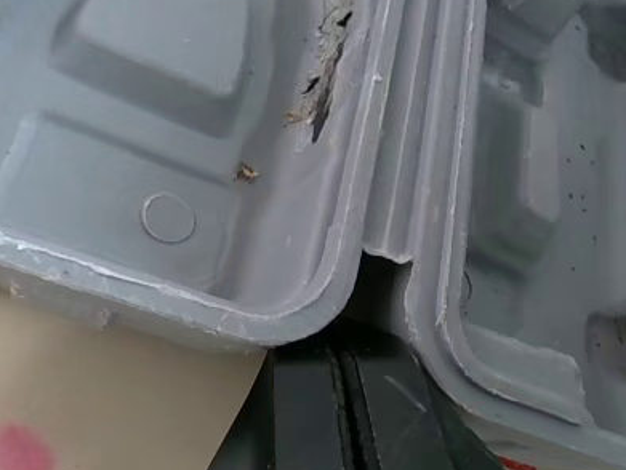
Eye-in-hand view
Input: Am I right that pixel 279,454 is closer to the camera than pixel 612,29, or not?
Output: yes
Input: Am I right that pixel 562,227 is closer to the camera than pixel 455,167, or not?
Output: no
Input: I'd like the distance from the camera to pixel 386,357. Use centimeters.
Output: 8.0 centimeters
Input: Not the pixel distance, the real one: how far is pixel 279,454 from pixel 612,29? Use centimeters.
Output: 12.7 centimeters
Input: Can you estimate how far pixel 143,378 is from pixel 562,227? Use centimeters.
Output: 8.2 centimeters
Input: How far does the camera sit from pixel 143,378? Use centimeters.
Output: 8.6 centimeters
